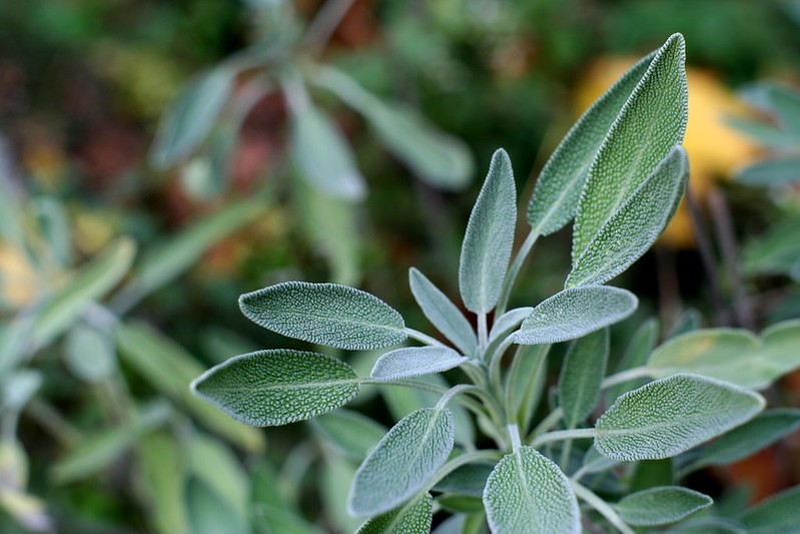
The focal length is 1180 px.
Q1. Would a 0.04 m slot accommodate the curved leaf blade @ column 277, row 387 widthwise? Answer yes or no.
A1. yes

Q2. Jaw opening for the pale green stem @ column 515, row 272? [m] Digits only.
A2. 0.003

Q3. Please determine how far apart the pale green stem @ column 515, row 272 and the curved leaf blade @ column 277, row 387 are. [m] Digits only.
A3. 0.074

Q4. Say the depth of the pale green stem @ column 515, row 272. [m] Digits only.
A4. 0.326

